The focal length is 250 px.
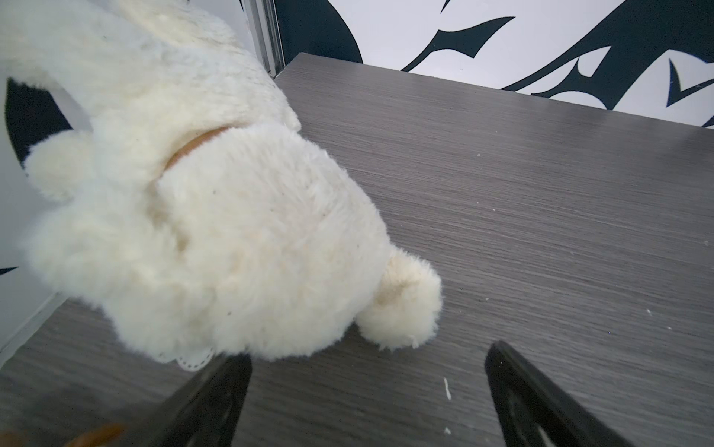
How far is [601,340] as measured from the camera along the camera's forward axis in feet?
0.544

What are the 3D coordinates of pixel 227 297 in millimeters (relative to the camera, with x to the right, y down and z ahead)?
(-43, 24, 80)

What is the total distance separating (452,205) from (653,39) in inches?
14.21

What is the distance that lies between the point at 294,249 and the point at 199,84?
4.06 inches

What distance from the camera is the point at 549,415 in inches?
2.62

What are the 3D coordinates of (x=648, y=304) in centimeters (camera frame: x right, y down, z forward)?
(21.2, 6.1, 18.4)

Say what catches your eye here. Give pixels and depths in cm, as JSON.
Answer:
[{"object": "white plush toy", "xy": [193, 212], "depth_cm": 8.6}]

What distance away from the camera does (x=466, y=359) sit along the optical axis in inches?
6.09

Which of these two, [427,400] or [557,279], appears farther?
[557,279]

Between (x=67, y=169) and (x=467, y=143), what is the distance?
340 mm

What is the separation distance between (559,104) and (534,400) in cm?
42.3

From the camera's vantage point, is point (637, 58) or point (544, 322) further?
point (637, 58)

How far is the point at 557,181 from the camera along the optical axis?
26.0 cm

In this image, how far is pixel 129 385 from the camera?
0.447 feet

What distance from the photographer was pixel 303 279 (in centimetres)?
8.8

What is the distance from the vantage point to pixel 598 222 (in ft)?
0.752

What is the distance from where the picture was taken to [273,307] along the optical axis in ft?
0.277
